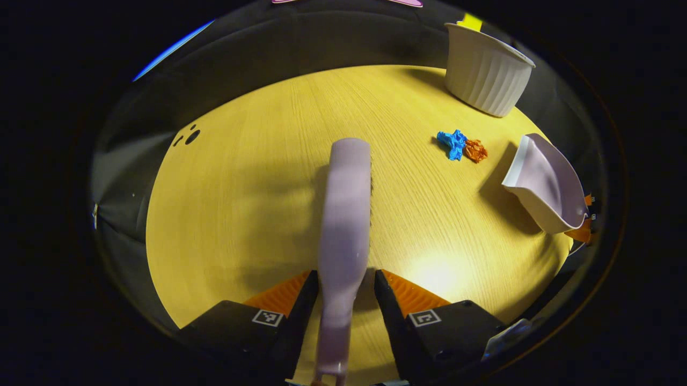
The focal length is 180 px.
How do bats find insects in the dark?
Many bats use echolocation, making calls and listening for the echoes.
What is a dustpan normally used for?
Collecting swept-up dirt
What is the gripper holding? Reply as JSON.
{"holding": "long pale lilac object, likely a small broom"}
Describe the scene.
A wide-angle view shows a yellowish wood-grain table with dark surroundings. A gripper with orange and black fingers is at the bottom, around a long pale lilac object. Towards the right are blue and orange crumpled scraps, a white ribbed container and a pale scoop that looks like a dustpan.
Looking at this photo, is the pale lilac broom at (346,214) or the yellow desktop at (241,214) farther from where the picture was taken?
The yellow desktop
